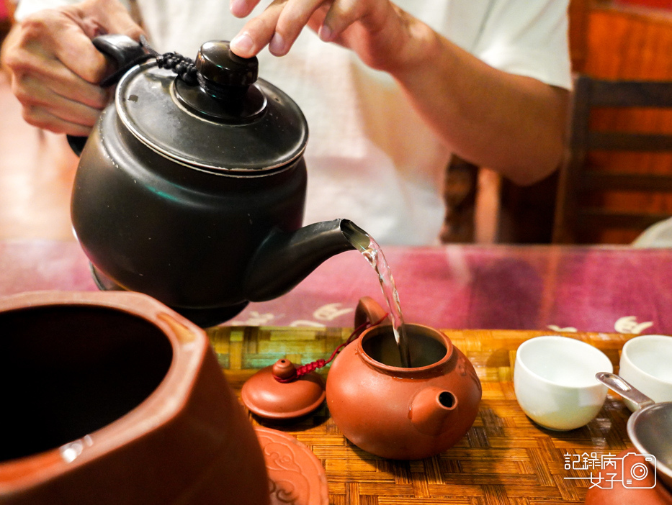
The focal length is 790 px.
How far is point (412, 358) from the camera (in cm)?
48.5
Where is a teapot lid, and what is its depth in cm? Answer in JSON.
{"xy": [213, 114], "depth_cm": 45.1}
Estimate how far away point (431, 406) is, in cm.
41.5
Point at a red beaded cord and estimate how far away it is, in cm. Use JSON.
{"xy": [325, 362], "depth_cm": 50.2}
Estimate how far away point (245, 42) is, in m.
0.46
